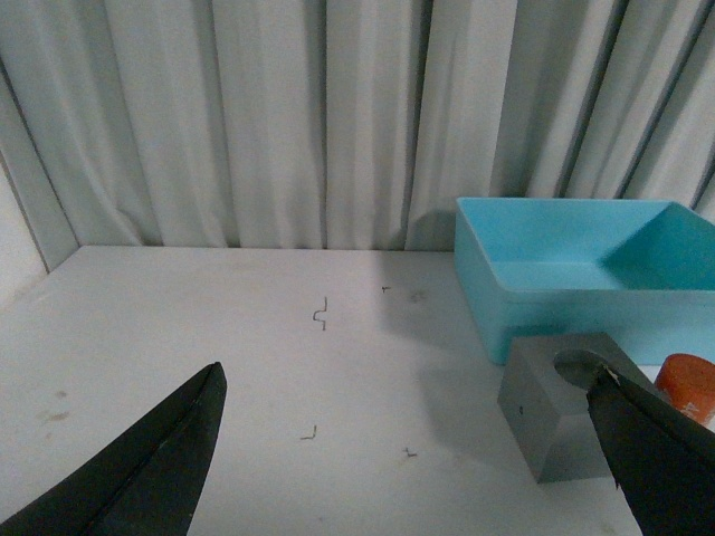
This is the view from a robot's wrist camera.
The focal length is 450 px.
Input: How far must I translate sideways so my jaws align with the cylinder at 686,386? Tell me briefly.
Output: About 9.9 in right.
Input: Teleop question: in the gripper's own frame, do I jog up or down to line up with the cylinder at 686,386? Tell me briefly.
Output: Go down.
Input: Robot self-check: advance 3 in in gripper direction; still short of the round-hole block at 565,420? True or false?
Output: true
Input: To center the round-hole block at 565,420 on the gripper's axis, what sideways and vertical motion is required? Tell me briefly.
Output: Go 5.5 in right and 7.1 in down.
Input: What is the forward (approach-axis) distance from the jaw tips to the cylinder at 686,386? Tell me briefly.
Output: 7.1 in ahead.
